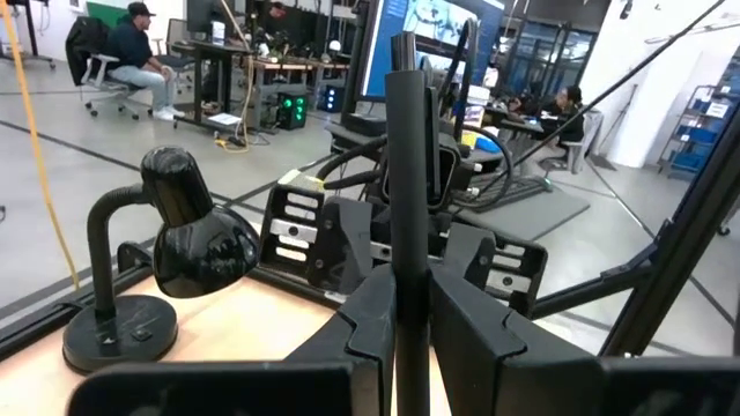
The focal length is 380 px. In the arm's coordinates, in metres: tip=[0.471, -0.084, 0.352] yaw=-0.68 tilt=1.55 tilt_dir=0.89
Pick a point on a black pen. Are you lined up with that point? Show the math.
Black pen: pixel (405, 173)
Going straight down, the gripper lands at: (407, 277)
Error right in the picture ≈ -0.008 m
Error up in the picture ≈ -0.001 m
Picture right, in the arm's axes = (cos(yaw), sin(yaw)) = (cos(-0.68), sin(-0.68)) = (0.778, -0.629)
Picture up, in the arm's axes = (-sin(yaw), cos(yaw)) = (0.629, 0.778)
Move = error right × picture right + error up × picture up = -0.008 × (0.778, -0.629) + (-0.001) × (0.629, 0.778) = (-0.007, 0.004) m
Goal = tip + move = (0.471, -0.084) + (-0.007, 0.004) = (0.464, -0.080) m
Length of the move = √((-0.007)² + 0.004²) = 0.008 m
Lined up (within 0.02 m)? 0.008 < 0.02, so yes
